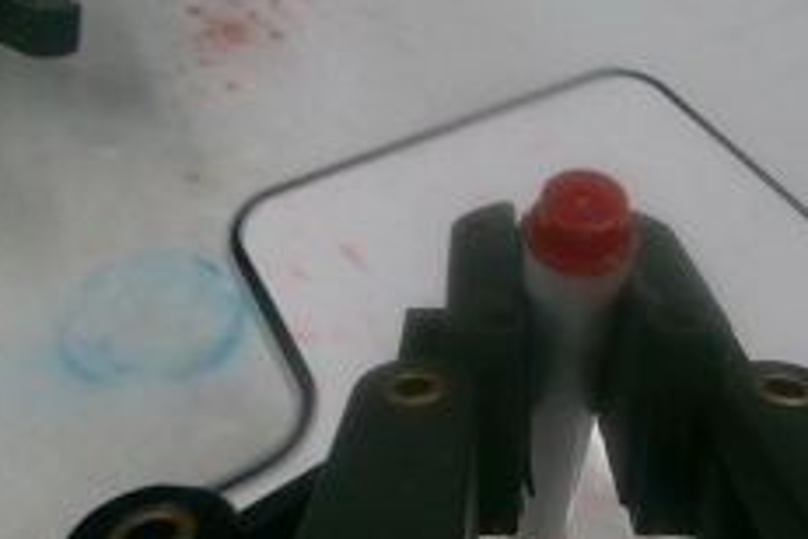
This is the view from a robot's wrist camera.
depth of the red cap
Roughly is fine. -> 0.08 m
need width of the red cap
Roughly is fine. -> 0.01 m
